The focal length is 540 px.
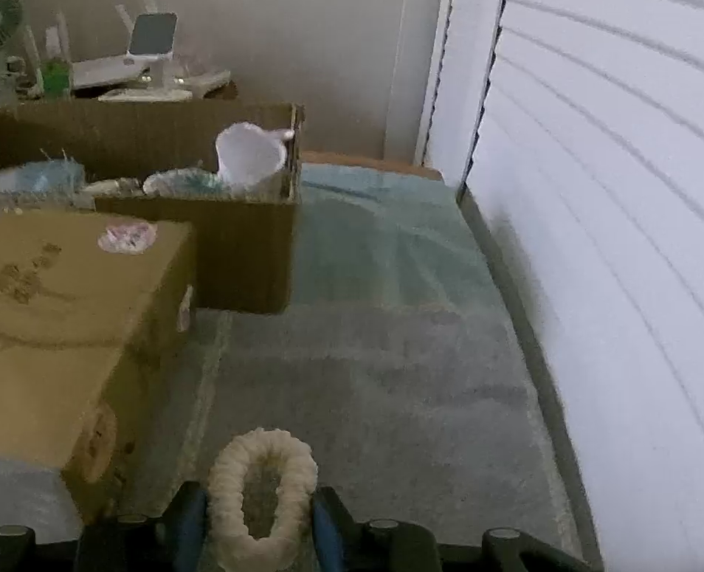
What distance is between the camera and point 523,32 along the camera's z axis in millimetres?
361

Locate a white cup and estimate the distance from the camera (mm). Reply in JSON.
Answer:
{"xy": [249, 160], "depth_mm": 285}

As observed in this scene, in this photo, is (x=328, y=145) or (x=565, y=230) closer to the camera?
(x=565, y=230)

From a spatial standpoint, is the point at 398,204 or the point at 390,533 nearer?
the point at 390,533

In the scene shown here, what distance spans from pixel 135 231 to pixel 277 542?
13.9 centimetres

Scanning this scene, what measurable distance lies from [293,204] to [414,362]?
3.40 inches

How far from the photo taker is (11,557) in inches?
2.49

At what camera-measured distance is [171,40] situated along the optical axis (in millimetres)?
676

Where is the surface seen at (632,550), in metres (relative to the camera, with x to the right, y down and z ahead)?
(0.109, 0.091, 0.168)

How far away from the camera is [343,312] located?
270 millimetres

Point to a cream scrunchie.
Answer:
[262, 503]

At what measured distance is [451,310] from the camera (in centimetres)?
28.2

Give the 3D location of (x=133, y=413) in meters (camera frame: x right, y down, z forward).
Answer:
(-0.071, 0.041, 0.165)

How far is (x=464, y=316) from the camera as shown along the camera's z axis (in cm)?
28.0

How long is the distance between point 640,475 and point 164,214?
0.220 meters

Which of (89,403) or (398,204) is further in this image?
(398,204)

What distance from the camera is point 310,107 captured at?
0.953 metres

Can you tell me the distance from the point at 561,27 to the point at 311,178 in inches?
8.36

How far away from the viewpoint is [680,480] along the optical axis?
154 millimetres
